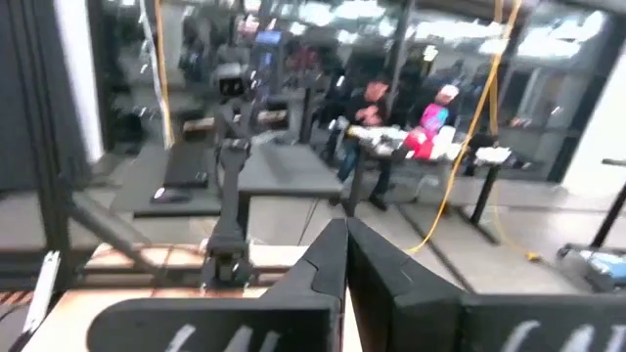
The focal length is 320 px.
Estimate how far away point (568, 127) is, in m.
4.771
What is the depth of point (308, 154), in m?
1.561
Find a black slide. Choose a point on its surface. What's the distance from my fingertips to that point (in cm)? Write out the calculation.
Where the fingertips would meet: at (350, 230), depth ≈ 10.9 cm
Black slide: at (188, 162), depth ≈ 135.9 cm
Ahead = object depth - fingertip depth = 135.9 - 10.9 = 125.0 cm
Right of the fingertips ≈ -57.5 cm
Down from the fingertips ≈ -7.8 cm
Total distance = √(ahead² + right² + down²) = √(125.0² + (-57.5)² + (-7.8)²) = 137.8 cm
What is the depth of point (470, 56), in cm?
386.0
